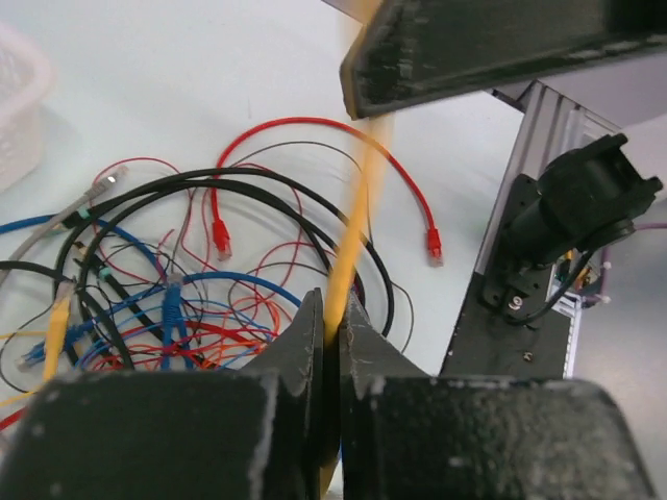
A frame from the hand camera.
I want to know how far the spot at pixel (320,71) is from the spot at pixel (140,35). Use centimetres. Write numbers in words.
twenty-one centimetres
which is nearer, the spot at pixel (320,71) or the spot at pixel (454,75)
the spot at pixel (454,75)
Give the 3D distance separating the spot at pixel (7,190) and the spot at pixel (497,246). Use centimetres. Write numbers in words.
forty-eight centimetres
How far would I have to move to get from the spot at pixel (631,295) to the spot at pixel (454,75) in a straight line? Use centimetres. Write numbers in words.
fifty-three centimetres
Is the spot at pixel (348,314) in front of the spot at pixel (140,35), as seen from the camera? (Y/N)
Y
Which is farther from the spot the photo was taken from, the spot at pixel (7,190) or the spot at pixel (497,246)?
the spot at pixel (497,246)
The spot at pixel (631,295) is how far from the camera? Use centimetres. Write numbers in words.
forty-eight centimetres
